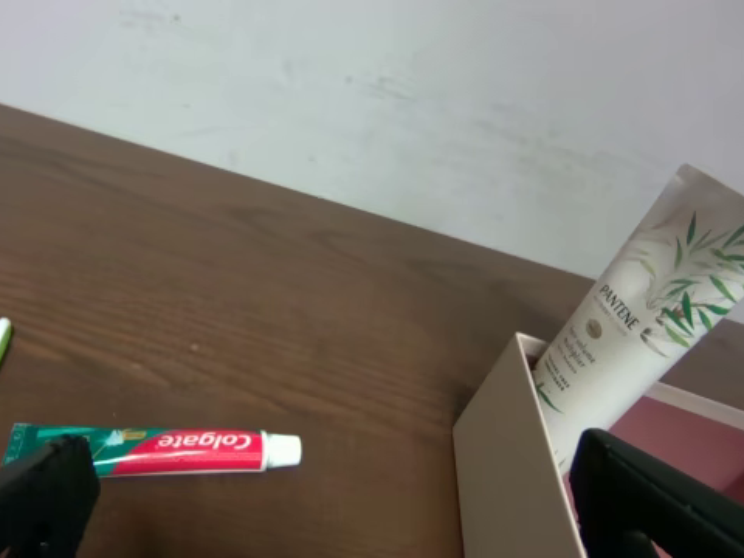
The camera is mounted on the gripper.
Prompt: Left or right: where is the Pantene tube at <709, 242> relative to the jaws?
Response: Right

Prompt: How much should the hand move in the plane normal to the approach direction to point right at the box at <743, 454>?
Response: 28.1 centimetres to the right, 17.8 centimetres down

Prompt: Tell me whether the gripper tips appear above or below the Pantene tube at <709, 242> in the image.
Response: Below

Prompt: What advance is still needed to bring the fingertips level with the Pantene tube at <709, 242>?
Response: 13.8 centimetres

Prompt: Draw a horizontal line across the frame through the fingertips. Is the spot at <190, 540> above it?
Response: No

